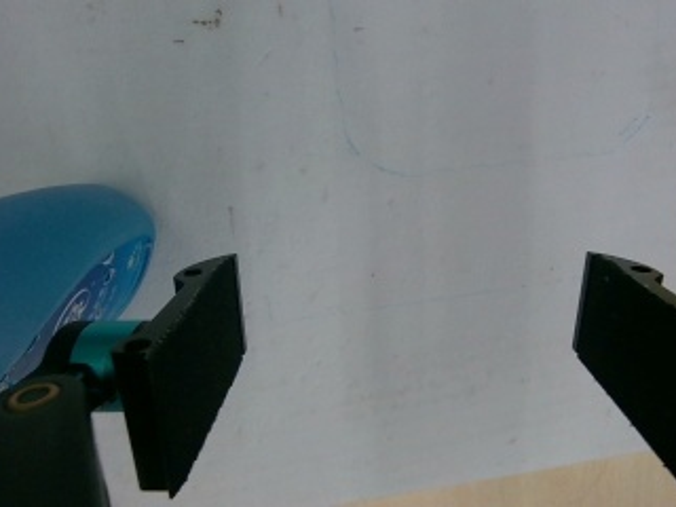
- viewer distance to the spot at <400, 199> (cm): 24.9
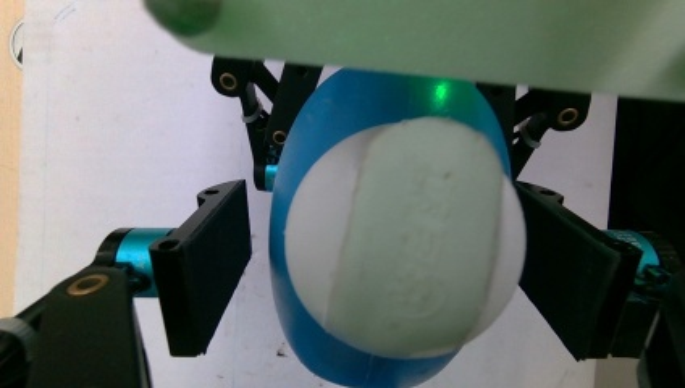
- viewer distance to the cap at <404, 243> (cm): 5.3
